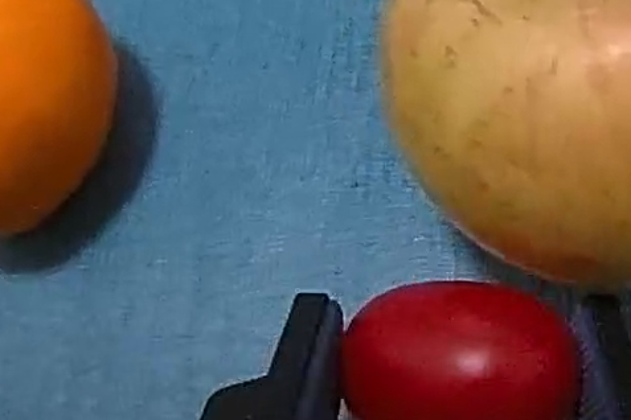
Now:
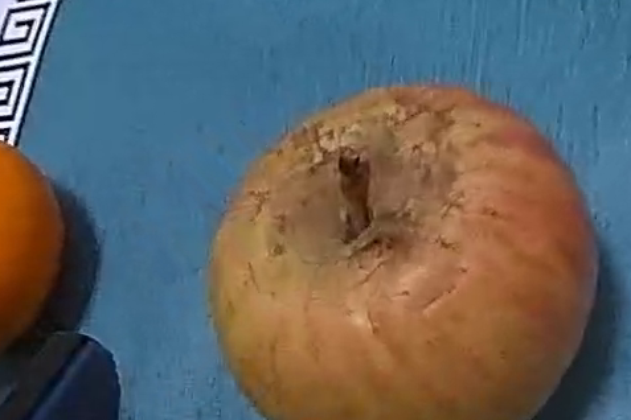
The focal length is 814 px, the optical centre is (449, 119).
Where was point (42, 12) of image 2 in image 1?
out of view
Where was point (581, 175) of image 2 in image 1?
out of view
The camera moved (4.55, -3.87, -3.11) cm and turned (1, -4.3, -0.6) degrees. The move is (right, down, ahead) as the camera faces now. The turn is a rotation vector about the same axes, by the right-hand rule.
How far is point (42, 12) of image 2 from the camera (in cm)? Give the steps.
Same point in image 1: out of view, so can't triangulate
Depth ≈ 26.6 cm
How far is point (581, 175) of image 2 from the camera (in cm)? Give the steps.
Same point in image 1: out of view, so can't triangulate
Depth ≈ 19.2 cm
